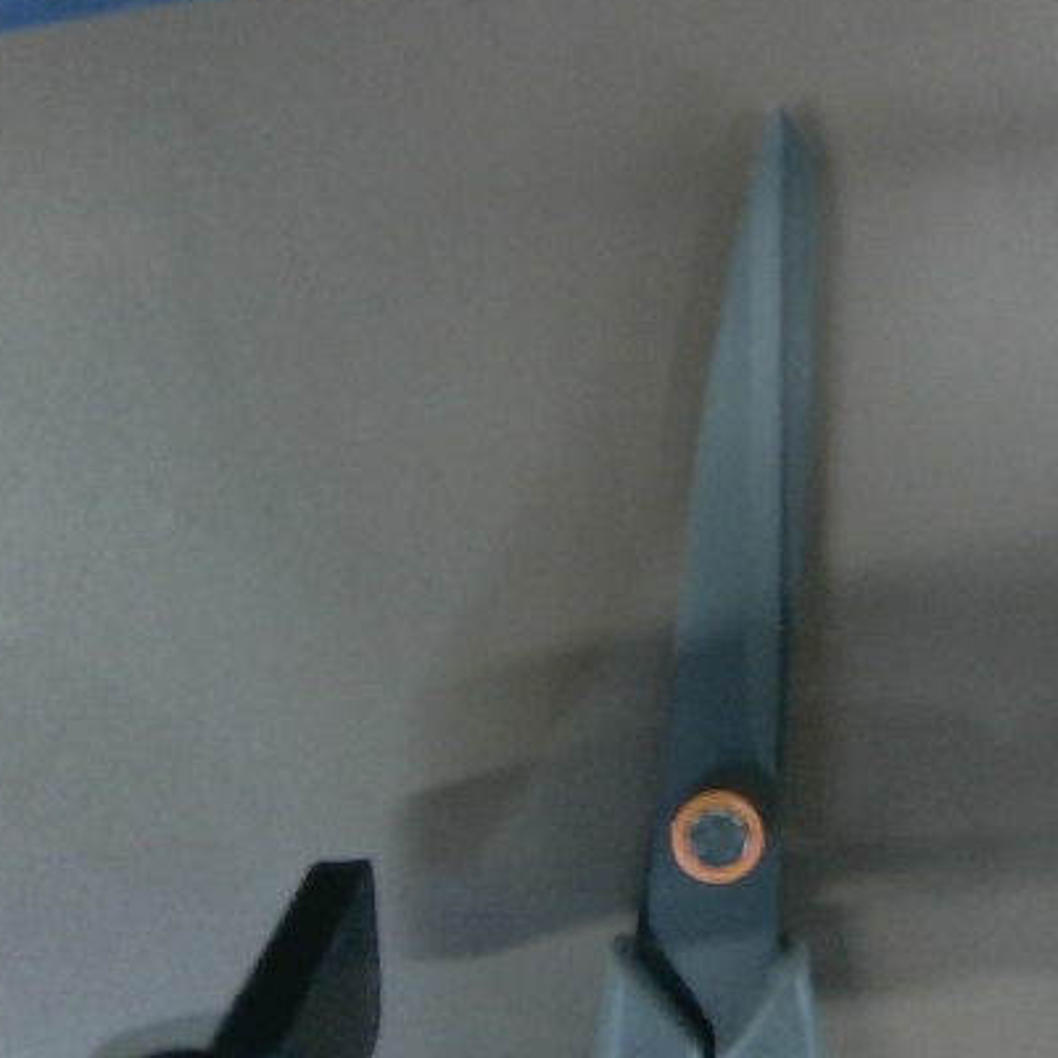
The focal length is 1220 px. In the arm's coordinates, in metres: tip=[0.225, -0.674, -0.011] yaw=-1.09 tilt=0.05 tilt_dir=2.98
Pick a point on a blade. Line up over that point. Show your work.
Blade: at (716, 935)
Spot straight below the gripper: (737, 888)
Offset right in the picture ≈ -0.003 m
Offset up in the picture ≈ 0.003 m
Picture right, in the arm's axes = (cos(yaw), sin(yaw)) = (cos(-1.09), sin(-1.09)) = (0.462, -0.887)
Picture up, in the arm's axes = (-sin(yaw), cos(yaw)) = (0.887, 0.462)
Move = offset right × picture right + offset up × picture up = -0.003 × (0.462, -0.887) + 0.003 × (0.887, 0.462) = (0.001, 0.004) m
Target = tip + move = (0.225, -0.674) + (0.001, 0.004) = (0.226, -0.670) m
Length of the move = √(0.001² + 0.004²) = 0.004 m
Lined up before the move (within 0.02 m)? 0.004 < 0.02, so yes
